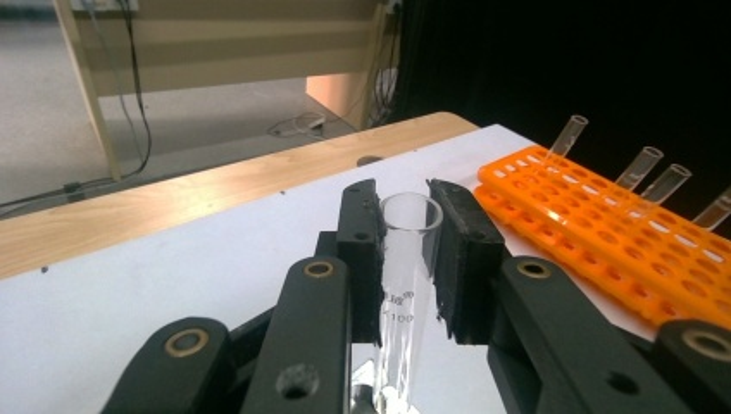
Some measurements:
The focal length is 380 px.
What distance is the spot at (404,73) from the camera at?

1.434 m

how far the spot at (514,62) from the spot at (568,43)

0.178 m

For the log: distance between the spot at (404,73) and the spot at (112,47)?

0.986 m

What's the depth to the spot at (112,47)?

1.181 m

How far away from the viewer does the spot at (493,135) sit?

0.575 m

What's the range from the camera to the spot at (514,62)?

1.182 m

